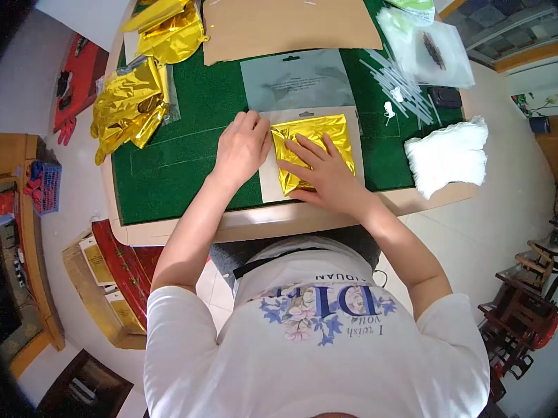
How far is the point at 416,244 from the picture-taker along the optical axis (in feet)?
0.952

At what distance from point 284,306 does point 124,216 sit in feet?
1.284

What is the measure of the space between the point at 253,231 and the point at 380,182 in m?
0.283

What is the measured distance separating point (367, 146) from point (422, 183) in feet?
0.434

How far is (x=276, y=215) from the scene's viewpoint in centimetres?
38.4

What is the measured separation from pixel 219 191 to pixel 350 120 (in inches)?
10.37

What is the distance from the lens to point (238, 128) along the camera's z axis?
0.971 ft

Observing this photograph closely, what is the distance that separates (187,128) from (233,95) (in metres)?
0.107

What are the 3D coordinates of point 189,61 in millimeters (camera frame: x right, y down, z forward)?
(-195, -306, 342)

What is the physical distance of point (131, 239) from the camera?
399mm

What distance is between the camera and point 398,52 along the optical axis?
328 millimetres

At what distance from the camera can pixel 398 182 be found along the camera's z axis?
1.240ft

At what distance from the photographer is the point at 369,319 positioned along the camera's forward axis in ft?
0.713

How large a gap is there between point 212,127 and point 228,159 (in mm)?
117

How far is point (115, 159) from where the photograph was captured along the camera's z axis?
1.225 feet

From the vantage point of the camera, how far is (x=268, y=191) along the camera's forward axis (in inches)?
14.97

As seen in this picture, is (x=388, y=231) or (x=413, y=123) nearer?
(x=388, y=231)

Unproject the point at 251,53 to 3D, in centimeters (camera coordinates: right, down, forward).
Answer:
(-6.0, -30.6, 33.8)

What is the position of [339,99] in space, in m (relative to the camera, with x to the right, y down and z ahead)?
(0.109, -0.206, 0.351)
